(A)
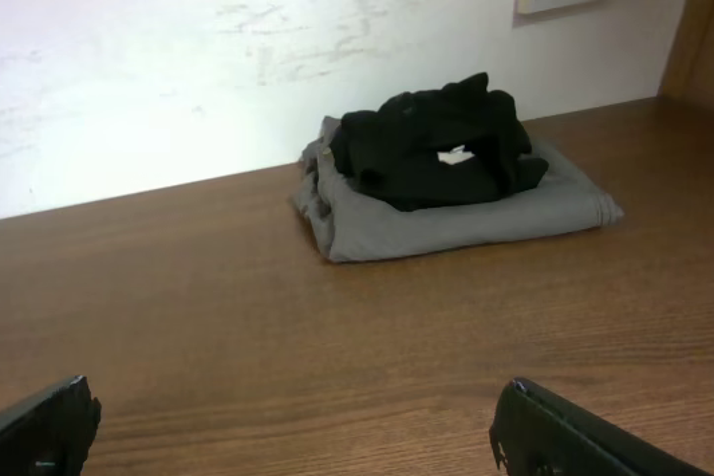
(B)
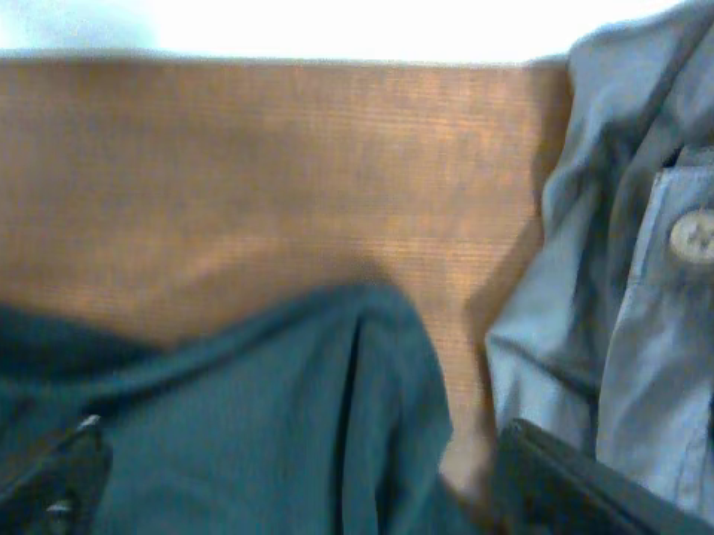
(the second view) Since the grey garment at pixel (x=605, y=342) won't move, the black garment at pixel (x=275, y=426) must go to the right in the image to meet it.
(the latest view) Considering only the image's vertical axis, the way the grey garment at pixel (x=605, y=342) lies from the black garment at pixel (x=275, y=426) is up.
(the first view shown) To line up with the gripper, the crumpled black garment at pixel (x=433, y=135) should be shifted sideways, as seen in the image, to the left.
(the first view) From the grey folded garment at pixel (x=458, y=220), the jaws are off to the left as seen in the photo.
